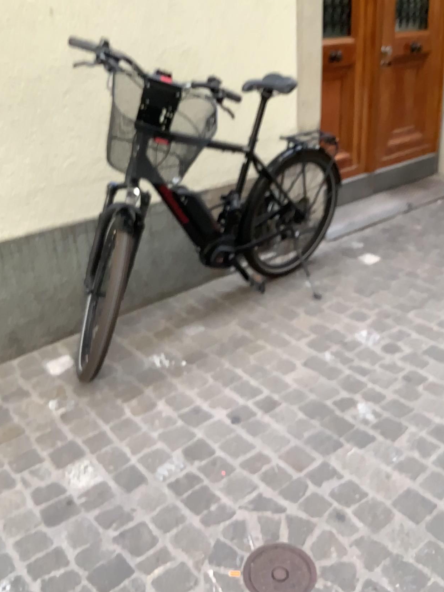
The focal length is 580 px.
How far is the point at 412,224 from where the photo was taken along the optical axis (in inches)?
148

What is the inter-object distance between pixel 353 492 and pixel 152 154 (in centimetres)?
126

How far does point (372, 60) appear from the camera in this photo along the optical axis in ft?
12.3

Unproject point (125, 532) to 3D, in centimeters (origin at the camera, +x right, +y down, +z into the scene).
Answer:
(-27, 67, 166)

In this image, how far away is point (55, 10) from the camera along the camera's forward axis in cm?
218

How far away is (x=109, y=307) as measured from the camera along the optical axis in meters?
2.03

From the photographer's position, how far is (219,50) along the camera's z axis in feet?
8.82

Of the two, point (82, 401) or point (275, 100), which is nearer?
point (82, 401)

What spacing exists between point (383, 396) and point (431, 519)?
57cm

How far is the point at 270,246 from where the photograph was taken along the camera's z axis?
2997 millimetres

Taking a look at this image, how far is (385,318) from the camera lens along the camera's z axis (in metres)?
2.65

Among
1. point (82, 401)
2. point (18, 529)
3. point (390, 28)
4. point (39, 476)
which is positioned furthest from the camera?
point (390, 28)

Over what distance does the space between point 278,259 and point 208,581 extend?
6.37 feet

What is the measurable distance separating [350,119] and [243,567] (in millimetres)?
3115

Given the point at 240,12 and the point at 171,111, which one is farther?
the point at 240,12

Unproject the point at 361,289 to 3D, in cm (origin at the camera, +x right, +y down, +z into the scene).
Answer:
(71, -4, 294)

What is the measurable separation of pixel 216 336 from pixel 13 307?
2.86ft

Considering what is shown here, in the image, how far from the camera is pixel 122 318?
271cm

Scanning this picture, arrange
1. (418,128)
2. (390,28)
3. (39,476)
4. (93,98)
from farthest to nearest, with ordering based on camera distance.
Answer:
(418,128) > (390,28) > (93,98) > (39,476)

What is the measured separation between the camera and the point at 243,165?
254 cm

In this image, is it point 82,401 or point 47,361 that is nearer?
point 82,401

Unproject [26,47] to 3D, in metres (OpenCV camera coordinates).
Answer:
(-0.73, -0.93, 2.16)

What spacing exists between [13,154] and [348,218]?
230 centimetres
